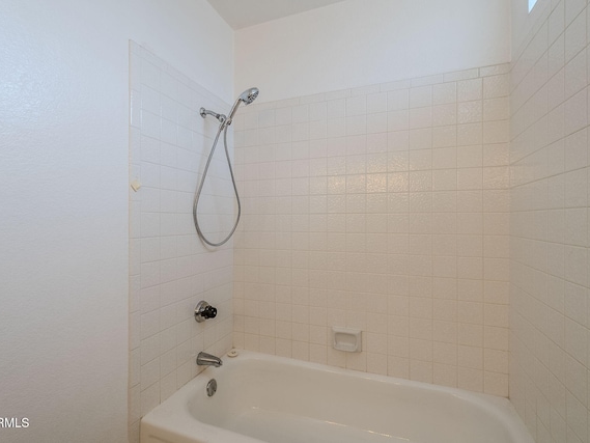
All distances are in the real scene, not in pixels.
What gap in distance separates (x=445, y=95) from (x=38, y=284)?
179 centimetres

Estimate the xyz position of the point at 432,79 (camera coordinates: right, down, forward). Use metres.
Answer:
(0.69, -0.71, 1.46)

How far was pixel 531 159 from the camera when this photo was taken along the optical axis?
112 cm

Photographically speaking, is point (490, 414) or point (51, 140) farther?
point (490, 414)

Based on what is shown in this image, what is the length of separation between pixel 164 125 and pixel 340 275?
1.16 m

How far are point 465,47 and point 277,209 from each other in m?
1.24

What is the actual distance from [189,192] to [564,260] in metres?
1.47

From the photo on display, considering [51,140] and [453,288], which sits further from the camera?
[453,288]

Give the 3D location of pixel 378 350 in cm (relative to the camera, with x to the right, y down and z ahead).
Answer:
(45, 69, 154)

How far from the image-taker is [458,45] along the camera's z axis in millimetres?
1425

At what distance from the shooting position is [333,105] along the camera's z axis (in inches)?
63.8

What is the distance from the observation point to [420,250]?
4.84 ft

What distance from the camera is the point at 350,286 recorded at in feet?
5.22

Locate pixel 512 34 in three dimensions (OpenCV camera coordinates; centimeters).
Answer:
(98, -84, 133)

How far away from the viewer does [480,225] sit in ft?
4.56

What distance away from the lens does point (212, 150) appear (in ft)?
4.89

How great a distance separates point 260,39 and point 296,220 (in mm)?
1140

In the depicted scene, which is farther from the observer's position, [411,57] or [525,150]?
[411,57]

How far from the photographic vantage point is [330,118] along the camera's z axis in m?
1.63

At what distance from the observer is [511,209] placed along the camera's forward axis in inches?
52.2

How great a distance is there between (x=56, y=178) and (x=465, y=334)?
178 centimetres

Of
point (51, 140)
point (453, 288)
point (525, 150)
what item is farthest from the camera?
point (453, 288)

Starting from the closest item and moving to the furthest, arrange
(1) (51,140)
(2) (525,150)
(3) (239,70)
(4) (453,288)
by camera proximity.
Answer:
(1) (51,140) < (2) (525,150) < (4) (453,288) < (3) (239,70)
